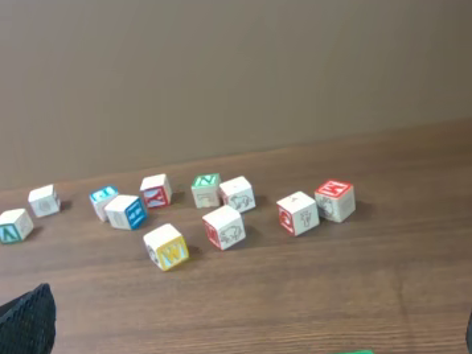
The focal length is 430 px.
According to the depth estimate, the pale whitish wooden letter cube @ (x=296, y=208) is 16.9 inches from the camera.
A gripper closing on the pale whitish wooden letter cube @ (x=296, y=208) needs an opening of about 1.6 inches.
